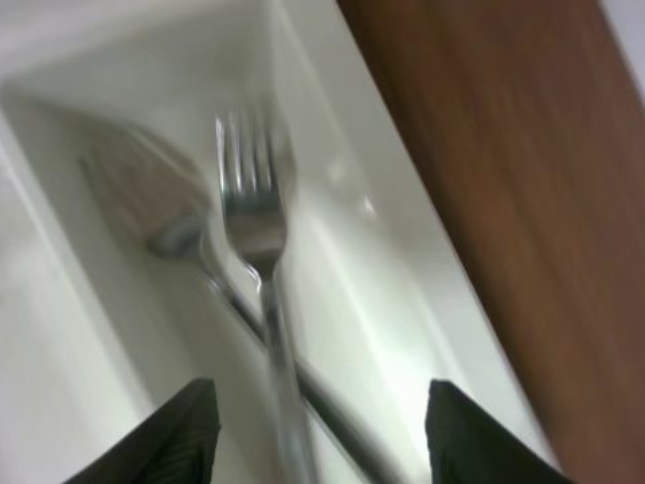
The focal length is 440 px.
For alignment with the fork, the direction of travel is left.
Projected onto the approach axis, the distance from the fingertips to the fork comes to 10.5cm.
